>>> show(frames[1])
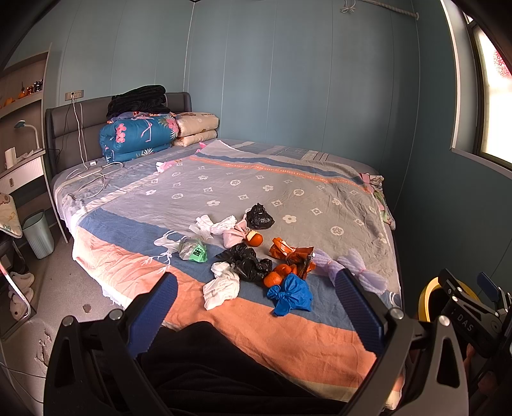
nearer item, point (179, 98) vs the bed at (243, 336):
the bed at (243, 336)
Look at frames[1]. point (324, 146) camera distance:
172.6 cm
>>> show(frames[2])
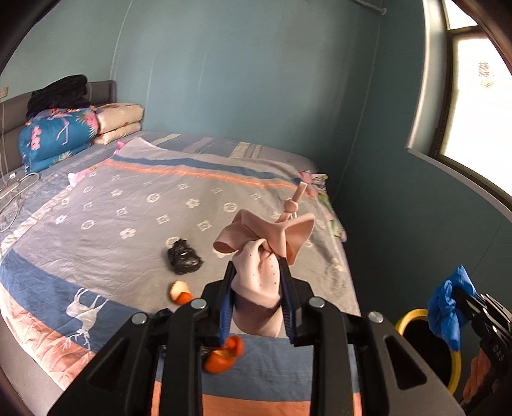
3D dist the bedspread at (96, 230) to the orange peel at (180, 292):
35.0 cm
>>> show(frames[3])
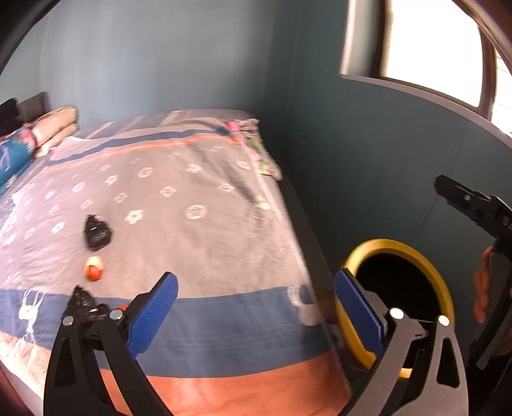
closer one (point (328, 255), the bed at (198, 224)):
the bed at (198, 224)
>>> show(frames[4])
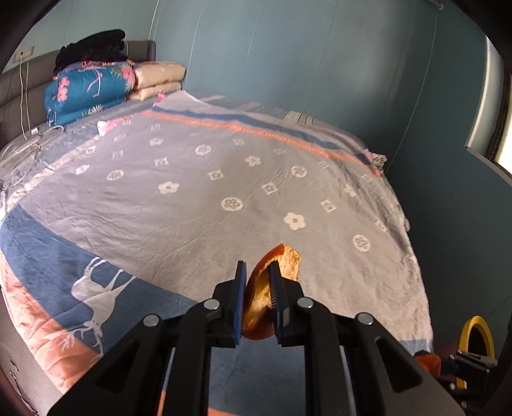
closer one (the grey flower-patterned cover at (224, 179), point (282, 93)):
the grey flower-patterned cover at (224, 179)
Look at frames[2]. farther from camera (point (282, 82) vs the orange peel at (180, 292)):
point (282, 82)
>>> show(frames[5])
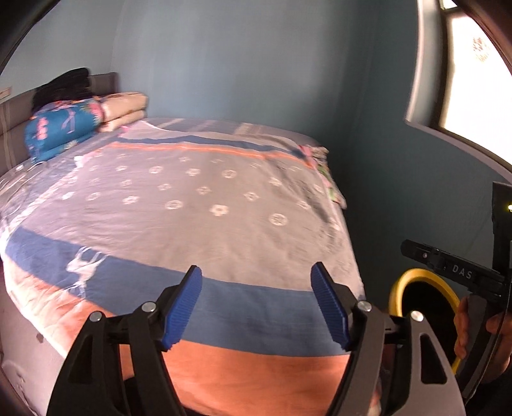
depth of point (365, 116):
125.4 cm
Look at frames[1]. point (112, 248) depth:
43.0 cm
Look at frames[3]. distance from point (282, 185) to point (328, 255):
72.0 cm
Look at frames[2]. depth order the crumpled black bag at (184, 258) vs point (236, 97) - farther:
point (236, 97)
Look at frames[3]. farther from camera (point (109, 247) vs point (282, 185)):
point (282, 185)
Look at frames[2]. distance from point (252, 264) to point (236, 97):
175.6 cm
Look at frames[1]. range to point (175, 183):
83.8 cm
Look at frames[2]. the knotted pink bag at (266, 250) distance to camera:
11.2 cm
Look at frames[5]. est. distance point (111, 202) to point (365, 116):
171.5 cm
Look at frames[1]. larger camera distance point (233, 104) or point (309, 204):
point (233, 104)
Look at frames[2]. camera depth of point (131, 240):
45.8 cm
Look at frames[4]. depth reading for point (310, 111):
141.5 cm
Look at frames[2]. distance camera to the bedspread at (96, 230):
44.0 cm
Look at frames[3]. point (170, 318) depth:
24.7 cm
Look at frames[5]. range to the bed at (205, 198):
55.5 cm
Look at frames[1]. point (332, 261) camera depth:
39.7 cm
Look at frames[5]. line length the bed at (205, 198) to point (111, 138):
112.7 cm
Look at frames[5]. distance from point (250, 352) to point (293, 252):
24.7 cm
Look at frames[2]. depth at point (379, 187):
102.1 cm
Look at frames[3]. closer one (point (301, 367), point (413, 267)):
point (301, 367)
